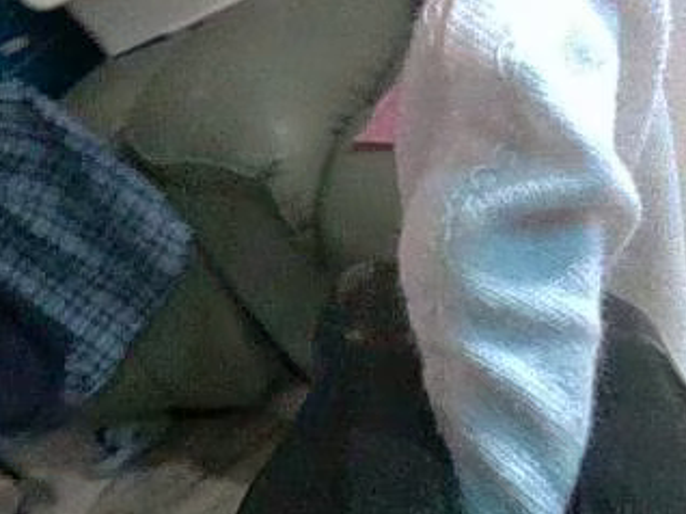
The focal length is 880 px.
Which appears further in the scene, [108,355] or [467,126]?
[108,355]

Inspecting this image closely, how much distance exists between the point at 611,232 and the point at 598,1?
0.057 feet

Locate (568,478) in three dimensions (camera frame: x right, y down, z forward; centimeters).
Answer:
(1.6, 1.6, 6.0)

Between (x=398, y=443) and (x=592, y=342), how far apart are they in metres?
0.016

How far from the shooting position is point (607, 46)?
0.207 ft

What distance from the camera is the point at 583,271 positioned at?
0.205ft

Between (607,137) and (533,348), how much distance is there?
0.016m

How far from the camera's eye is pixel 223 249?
3.455 feet

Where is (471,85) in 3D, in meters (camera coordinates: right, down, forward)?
(0.009, -0.012, 0.061)

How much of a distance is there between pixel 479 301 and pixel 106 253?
0.917m

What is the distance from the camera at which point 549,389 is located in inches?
2.39

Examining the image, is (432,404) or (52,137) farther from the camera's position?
(52,137)

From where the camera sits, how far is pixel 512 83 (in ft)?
0.194

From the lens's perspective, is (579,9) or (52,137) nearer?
(579,9)

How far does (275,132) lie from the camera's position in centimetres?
95.7

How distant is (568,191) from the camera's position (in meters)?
0.061

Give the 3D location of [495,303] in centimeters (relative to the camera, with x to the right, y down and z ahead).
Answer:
(1.1, 0.3, 6.0)

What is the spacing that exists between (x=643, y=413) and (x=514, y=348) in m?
0.012

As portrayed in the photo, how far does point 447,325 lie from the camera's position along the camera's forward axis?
62 mm

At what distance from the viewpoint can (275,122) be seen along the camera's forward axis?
96.3 cm
